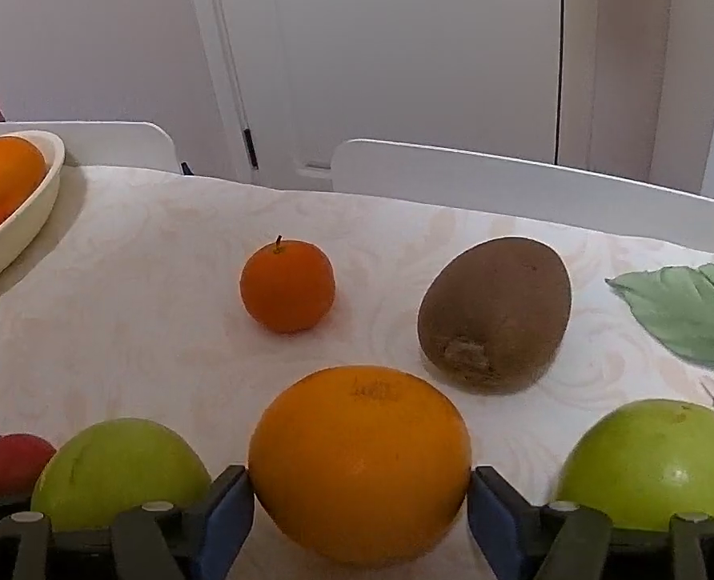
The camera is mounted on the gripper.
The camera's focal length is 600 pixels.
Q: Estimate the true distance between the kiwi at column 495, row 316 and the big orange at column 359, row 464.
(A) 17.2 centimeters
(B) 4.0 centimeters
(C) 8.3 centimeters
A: (C) 8.3 centimeters
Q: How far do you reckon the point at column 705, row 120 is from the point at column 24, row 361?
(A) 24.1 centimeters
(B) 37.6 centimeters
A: (B) 37.6 centimeters
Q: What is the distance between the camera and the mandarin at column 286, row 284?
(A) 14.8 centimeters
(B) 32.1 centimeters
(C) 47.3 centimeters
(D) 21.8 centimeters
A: (D) 21.8 centimeters
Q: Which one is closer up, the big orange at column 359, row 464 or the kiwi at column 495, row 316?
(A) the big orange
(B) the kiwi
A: (A) the big orange
